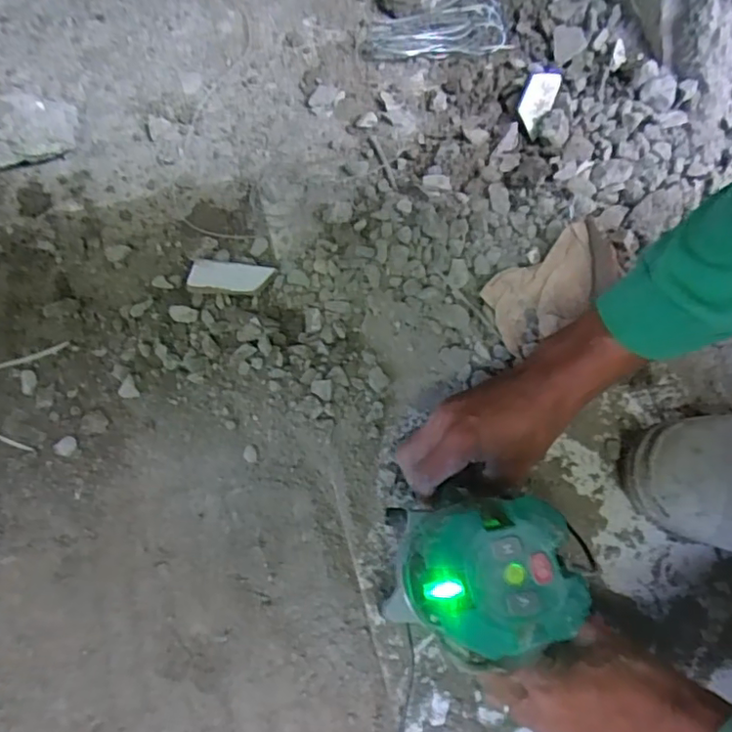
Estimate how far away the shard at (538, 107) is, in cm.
56.1
